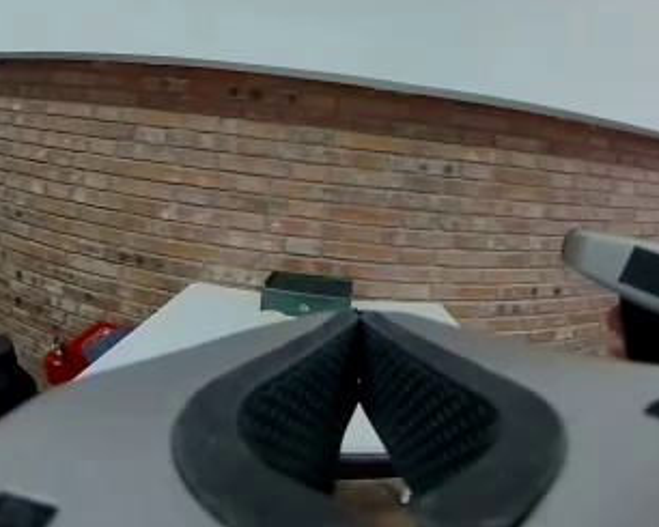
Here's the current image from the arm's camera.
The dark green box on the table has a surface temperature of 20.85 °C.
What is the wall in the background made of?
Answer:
Bricks
Report the depth value at the table near (186, 328). I need it in mm. A rough figure will do.
Answer:
roughly 787 millimeters
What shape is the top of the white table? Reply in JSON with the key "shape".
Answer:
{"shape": "rectangular"}
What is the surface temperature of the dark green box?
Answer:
The dark green box has a surface temperature of 20.85 °C.
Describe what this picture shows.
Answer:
Seen past the jaws of a gripper, a dark green box sits on a white table in front of a brick wall, with a red item off to the left.
